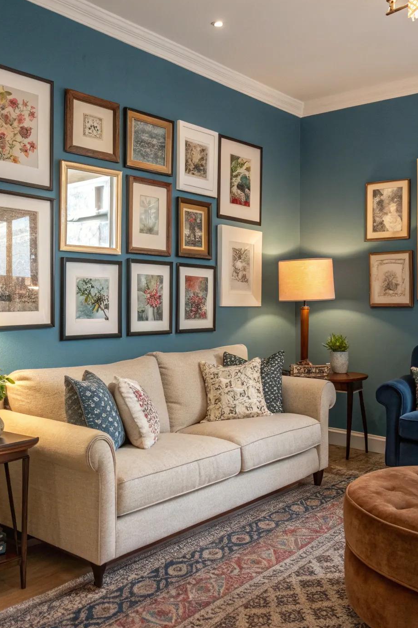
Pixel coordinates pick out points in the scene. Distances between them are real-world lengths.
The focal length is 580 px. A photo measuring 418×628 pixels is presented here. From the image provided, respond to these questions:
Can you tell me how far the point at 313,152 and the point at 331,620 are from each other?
4.02 metres

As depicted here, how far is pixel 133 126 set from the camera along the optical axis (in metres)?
3.76

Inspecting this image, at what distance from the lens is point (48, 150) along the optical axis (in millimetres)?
3276

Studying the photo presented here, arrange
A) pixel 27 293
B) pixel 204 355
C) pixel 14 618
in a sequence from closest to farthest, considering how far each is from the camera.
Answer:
pixel 14 618, pixel 27 293, pixel 204 355

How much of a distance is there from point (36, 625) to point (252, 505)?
157 centimetres

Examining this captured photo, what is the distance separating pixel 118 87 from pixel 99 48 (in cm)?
25

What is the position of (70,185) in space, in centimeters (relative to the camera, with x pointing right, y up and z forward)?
(-81, 75, 340)

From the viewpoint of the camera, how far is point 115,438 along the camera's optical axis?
109 inches

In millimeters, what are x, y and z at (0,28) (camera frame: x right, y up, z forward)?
(-1095, 1498, 3048)

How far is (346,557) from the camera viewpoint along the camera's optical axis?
2222mm

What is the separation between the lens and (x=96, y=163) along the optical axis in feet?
11.7

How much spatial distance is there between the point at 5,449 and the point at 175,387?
1.32m

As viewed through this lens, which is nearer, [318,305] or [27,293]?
[27,293]

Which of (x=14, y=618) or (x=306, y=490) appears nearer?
(x=14, y=618)

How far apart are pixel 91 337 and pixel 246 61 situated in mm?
2330

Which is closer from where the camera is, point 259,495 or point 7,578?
point 7,578

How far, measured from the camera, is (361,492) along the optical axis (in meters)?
2.22

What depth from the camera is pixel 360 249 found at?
4.89 meters

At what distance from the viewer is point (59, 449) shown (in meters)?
2.47

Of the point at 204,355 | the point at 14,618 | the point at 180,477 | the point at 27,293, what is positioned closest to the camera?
the point at 14,618

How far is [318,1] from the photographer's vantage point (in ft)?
11.0

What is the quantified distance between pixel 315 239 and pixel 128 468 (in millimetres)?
3246

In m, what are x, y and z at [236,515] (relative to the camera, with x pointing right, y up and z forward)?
(0.16, -1.14, 3.28)
